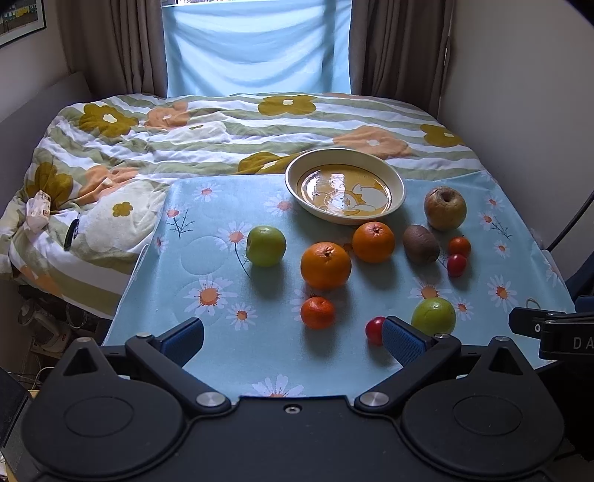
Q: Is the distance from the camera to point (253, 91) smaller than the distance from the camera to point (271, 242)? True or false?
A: False.
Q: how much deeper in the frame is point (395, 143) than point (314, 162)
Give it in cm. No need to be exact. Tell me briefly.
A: The depth gap between point (314, 162) and the farther point (395, 143) is 43 centimeters.
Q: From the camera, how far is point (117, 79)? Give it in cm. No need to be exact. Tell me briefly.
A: The depth of point (117, 79) is 113 centimeters.
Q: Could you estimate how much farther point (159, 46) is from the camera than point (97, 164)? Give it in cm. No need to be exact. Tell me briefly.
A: Point (159, 46) is more remote from the camera than point (97, 164) by 26 centimeters.
